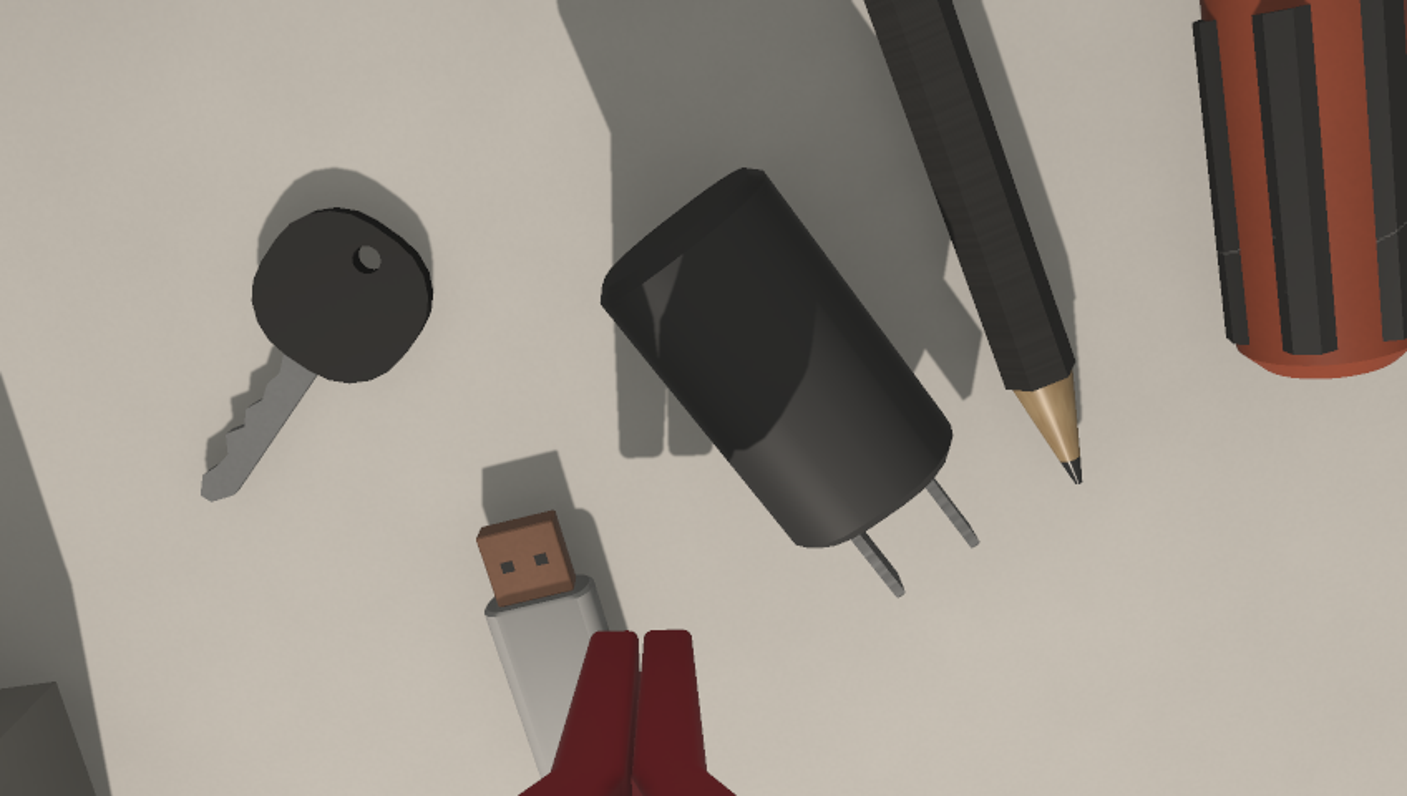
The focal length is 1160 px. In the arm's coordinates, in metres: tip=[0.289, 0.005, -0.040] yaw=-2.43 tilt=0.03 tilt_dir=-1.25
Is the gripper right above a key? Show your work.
Key: pixel (326, 322)
Going straight down, the gripper lands at: (650, 614)
Error right in the picture ~ -0.045 m
Error up in the picture ~ 0.051 m
Picture right, in the arm's axes = (cos(yaw), sin(yaw)) = (cos(-2.43), sin(-2.43)) = (-0.757, -0.653)
Picture up, in the arm's axes = (-sin(yaw), cos(yaw)) = (0.653, -0.757)
Move = error right * picture right + error up * picture up = -0.045 * (-0.757, -0.653) + 0.051 * (0.653, -0.757) = (0.067, -0.009) m
Goal = tip + move = (0.289, 0.005) + (0.067, -0.009) = (0.356, -0.004) m
Length of the move = sqrt(0.067**2 + (-0.009)**2) = 0.068 m
Lined up (within 0.02 m)? 0.068 >= 0.02, so no
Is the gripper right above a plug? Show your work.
Plug: pixel (538, 622)
Going straight down, the gripper lands at: (650, 614)
Error right in the picture ~ -0.017 m
Error up in the picture ~ 0.003 m
Picture right, in the arm's axes = (cos(yaw), sin(yaw)) = (cos(-2.43), sin(-2.43)) = (-0.757, -0.653)
Picture up, in the arm's axes = (-sin(yaw), cos(yaw)) = (0.653, -0.757)
Move = error right * picture right + error up * picture up = -0.017 * (-0.757, -0.653) + 0.003 * (0.653, -0.757) = (0.015, 0.009) m
Goal = tip + move = (0.289, 0.005) + (0.015, 0.009) = (0.304, 0.014) m
Length of the move = sqrt(0.015**2 + 0.009**2) = 0.017 m
Lined up (within 0.02 m)? 0.017 < 0.02, so yes
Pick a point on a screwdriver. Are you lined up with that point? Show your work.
Screwdriver: pixel (1308, 179)
Going straight down, the gripper lands at: (650, 614)
Error right in the picture ~ 0.084 m
Error up in the picture ~ 0.069 m
Picture right, in the arm's axes = (cos(yaw), sin(yaw)) = (cos(-2.43), sin(-2.43)) = (-0.757, -0.653)
Picture up, in the arm's axes = (-sin(yaw), cos(yaw)) = (0.653, -0.757)
Move = error right * picture right + error up * picture up = 0.084 * (-0.757, -0.653) + 0.069 * (0.653, -0.757) = (-0.019, -0.107) m
Goal = tip + move = (0.289, 0.005) + (-0.019, -0.107) = (0.270, -0.102) m
Length of the move = sqrt((-0.019)**2 + (-0.107)**2) = 0.109 m
Lined up (within 0.02 m)? 0.109 >= 0.02, so no
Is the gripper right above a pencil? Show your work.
Pencil: pixel (983, 211)
Going straight down, the gripper lands at: (650, 614)
Error right in the picture ~ 0.048 m
Error up in the picture ~ 0.065 m
Picture right, in the arm's axes = (cos(yaw), sin(yaw)) = (cos(-2.43), sin(-2.43)) = (-0.757, -0.653)
Picture up, in the arm's axes = (-sin(yaw), cos(yaw)) = (0.653, -0.757)
Move = error right * picture right + error up * picture up = 0.048 * (-0.757, -0.653) + 0.065 * (0.653, -0.757) = (0.006, -0.081) m
Goal = tip + move = (0.289, 0.005) + (0.006, -0.081) = (0.295, -0.076) m
Length of the move = sqrt(0.006**2 + (-0.081)**2) = 0.081 m
Lined up (within 0.02 m)? 0.081 >= 0.02, so no
